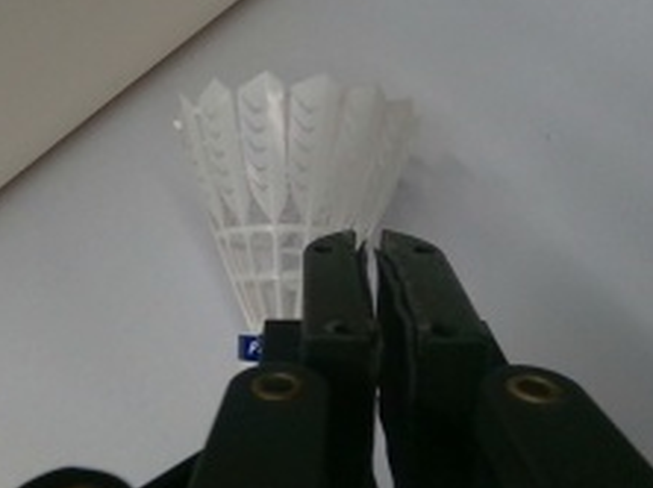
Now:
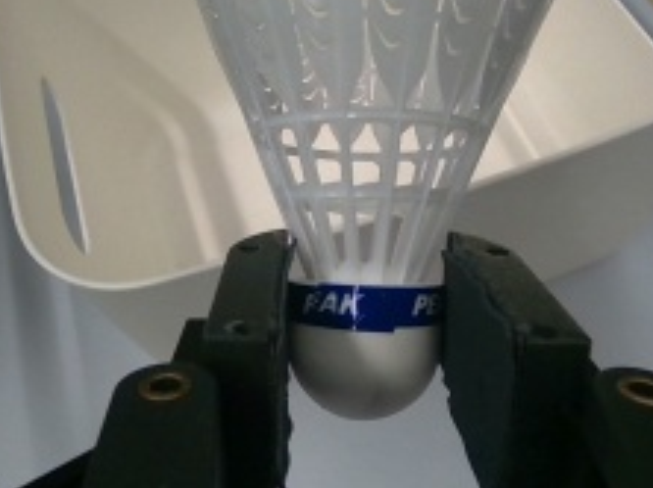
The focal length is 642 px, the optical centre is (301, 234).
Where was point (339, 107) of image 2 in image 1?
moved
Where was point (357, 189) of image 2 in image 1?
moved
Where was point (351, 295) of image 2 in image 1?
moved
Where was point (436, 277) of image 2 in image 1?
moved
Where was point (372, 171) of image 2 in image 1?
moved
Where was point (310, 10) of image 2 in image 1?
moved
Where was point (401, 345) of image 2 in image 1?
out of view
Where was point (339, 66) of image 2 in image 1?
moved
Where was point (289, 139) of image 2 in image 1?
moved
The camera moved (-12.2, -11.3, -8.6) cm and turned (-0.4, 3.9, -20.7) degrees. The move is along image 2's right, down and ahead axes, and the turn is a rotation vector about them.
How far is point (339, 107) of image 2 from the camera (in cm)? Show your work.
Match in image 1: it moved, so can't triangulate
Depth by eye ≈ 8.4 cm
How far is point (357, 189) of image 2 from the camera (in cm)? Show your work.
Match in image 1: it moved, so can't triangulate
Depth by eye ≈ 8.8 cm
